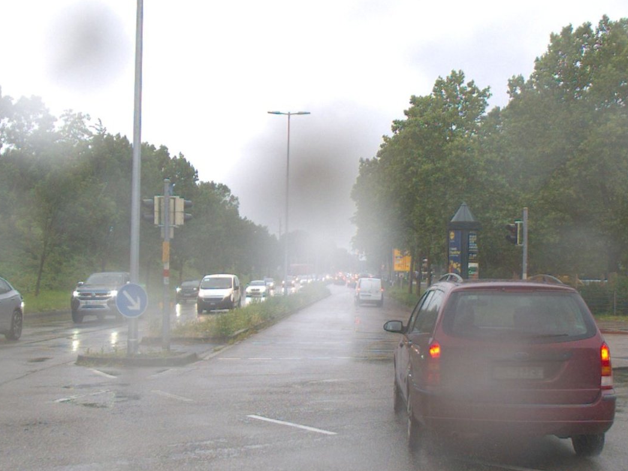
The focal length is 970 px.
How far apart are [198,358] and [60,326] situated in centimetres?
255

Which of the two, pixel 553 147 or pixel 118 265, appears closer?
pixel 118 265

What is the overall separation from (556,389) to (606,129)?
46438 millimetres

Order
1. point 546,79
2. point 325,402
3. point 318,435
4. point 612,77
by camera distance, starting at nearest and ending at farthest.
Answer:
point 318,435, point 325,402, point 612,77, point 546,79

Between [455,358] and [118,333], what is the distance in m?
11.0

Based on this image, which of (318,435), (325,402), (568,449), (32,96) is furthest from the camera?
(32,96)

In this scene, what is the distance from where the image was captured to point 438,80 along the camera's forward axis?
188 ft

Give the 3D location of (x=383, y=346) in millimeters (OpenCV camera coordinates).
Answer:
(531, 809, 7390)

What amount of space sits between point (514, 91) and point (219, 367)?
1747 inches

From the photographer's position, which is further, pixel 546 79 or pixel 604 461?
pixel 546 79

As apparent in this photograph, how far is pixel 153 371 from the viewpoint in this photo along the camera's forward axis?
17.2m

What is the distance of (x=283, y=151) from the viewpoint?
58.0 feet

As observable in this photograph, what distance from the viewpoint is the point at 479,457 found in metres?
7.32

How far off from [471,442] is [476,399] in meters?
0.38

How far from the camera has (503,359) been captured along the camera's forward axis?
7.26m

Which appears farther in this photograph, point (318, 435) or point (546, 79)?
point (546, 79)

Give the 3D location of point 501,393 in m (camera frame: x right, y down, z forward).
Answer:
(1.41, 1.13, 7.27)

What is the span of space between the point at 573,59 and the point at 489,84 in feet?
16.0

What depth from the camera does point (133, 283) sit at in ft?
57.0

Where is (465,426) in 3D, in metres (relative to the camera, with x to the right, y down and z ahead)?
(1.14, 1.37, 7.26)

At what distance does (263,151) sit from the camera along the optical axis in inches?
696

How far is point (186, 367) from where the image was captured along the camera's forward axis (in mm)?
16797

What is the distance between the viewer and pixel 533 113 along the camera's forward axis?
189 ft
